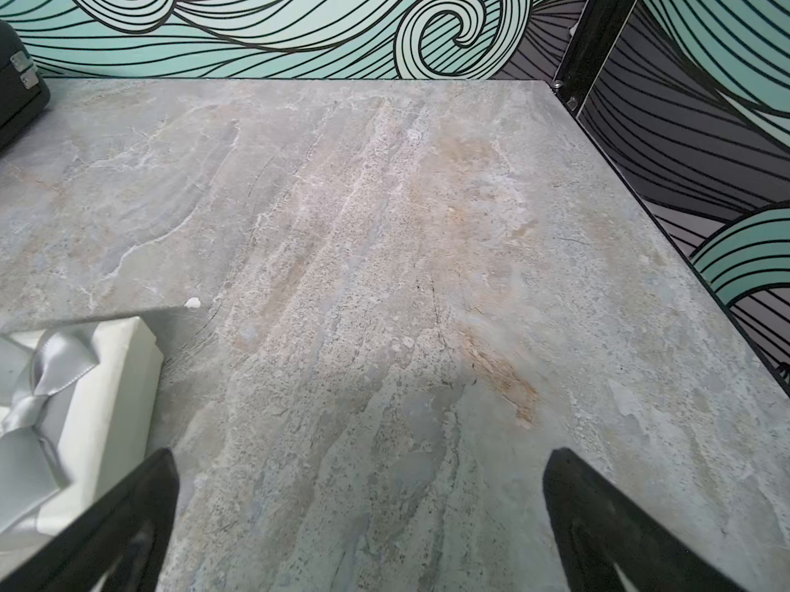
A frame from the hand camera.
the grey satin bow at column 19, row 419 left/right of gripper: Left.
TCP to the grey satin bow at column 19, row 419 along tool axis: 0.032 m.
